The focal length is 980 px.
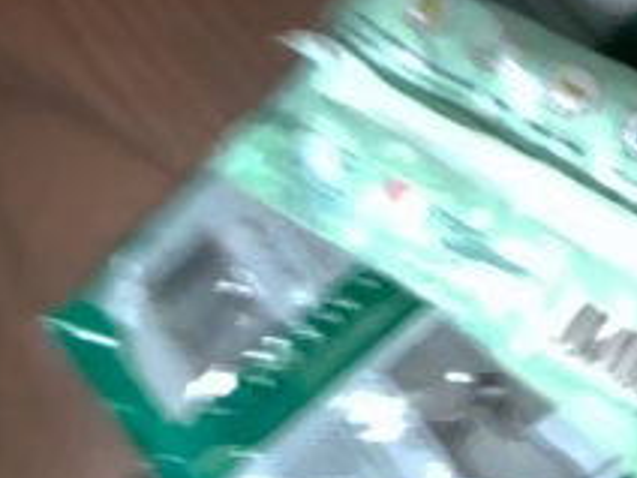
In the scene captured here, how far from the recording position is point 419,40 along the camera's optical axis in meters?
0.215

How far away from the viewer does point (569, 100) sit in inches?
8.12

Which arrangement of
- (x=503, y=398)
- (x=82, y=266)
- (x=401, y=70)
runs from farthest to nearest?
1. (x=82, y=266)
2. (x=503, y=398)
3. (x=401, y=70)

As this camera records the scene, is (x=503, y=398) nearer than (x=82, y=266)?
Yes

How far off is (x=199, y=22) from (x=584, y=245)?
135mm

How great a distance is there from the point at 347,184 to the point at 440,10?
4.6 cm

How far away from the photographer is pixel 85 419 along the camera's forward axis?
31.3 cm

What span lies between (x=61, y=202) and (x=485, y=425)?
14.9 centimetres

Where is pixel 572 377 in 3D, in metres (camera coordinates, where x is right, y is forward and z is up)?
(0.057, 0.222, -0.030)

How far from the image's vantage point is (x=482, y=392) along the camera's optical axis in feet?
0.805

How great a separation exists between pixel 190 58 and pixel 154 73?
1.3cm

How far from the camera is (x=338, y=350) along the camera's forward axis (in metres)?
0.261

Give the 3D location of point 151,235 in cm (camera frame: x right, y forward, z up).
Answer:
(-4.8, 28.6, 0.2)

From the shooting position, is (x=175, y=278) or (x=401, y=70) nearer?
(x=401, y=70)

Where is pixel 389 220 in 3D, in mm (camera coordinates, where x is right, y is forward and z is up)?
(17, 227, 5)

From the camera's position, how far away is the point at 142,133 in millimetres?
296

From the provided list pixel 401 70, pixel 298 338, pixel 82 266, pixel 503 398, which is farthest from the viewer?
pixel 82 266

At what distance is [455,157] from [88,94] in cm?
13.7

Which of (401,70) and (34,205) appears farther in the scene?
(34,205)

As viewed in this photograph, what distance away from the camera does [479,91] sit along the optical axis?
0.699 feet

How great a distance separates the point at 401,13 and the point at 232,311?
0.100 m

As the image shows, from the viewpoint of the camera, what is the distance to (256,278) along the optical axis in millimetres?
269

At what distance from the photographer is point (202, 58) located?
0.285 meters
